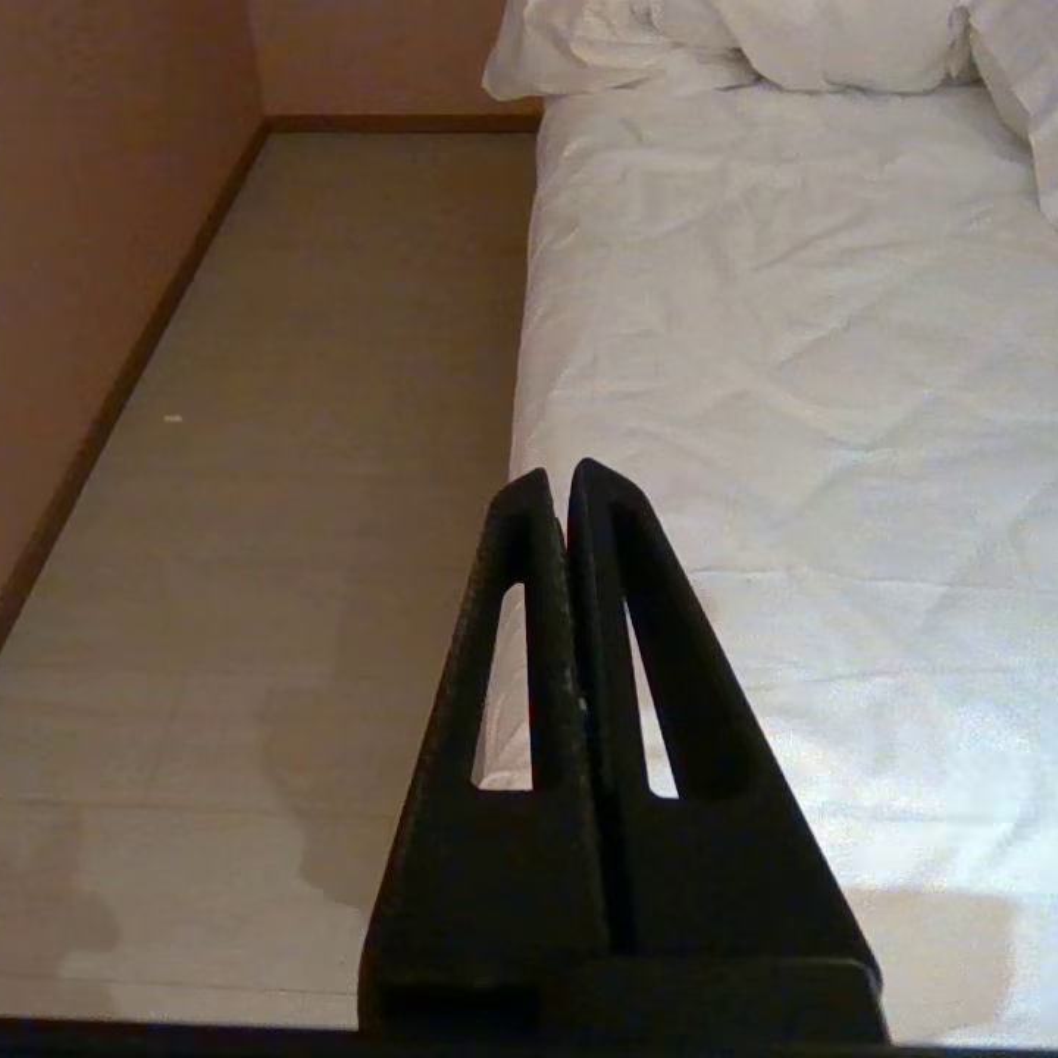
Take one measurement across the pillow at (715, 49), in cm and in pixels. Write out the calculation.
Physical size ≈ 54.1 cm
Edge pixels: (494, 49), (966, 49)
Size in the image = 966 − 494 = 472 px
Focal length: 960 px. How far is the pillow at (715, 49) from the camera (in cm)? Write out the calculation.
Depth = focal length × physical size ÷ size in the image = 960 × 54.1 ÷ 472 = 110.0 cm
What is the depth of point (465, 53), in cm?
231.8
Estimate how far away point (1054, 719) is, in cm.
50.9
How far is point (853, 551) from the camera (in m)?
0.586
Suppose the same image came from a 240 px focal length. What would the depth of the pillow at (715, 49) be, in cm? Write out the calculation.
Depth = focal length × physical size ÷ size in the image = 240 × 54.1 ÷ 472 = 27.5 cm
